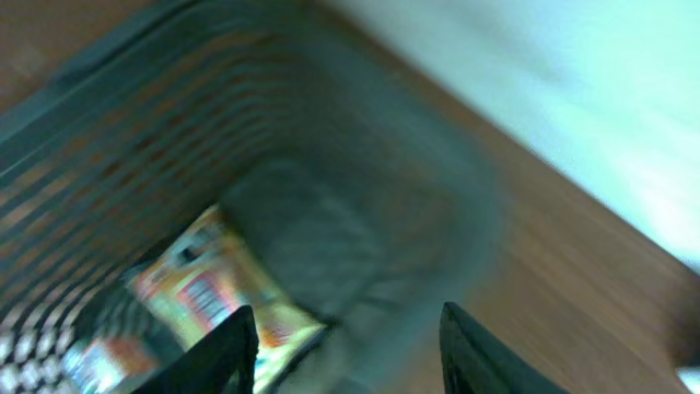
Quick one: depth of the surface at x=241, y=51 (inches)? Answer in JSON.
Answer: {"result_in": 12.8}
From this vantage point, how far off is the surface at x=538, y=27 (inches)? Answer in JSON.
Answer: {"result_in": 15.9}
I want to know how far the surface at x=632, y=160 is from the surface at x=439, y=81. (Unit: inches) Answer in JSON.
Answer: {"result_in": 11.4}
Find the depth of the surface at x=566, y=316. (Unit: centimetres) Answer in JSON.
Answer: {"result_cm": 47.0}
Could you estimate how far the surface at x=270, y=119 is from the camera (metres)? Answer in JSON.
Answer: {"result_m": 0.423}
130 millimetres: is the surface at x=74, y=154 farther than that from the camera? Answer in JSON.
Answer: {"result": true}
